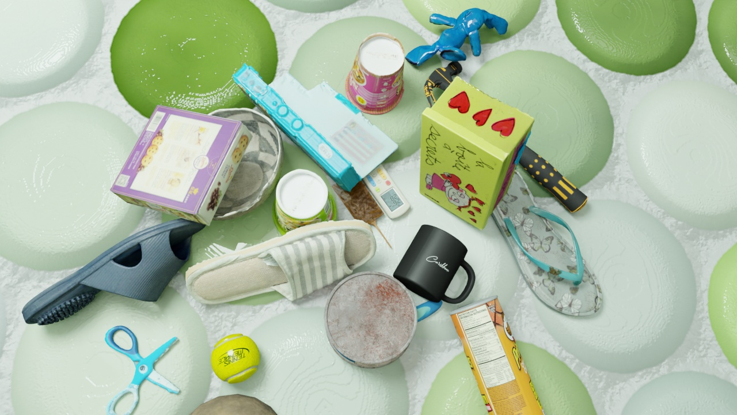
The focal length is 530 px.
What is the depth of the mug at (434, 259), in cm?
77.6
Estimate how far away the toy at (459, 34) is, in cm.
86.2
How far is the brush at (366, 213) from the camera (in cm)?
81.2
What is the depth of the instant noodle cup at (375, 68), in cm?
82.0
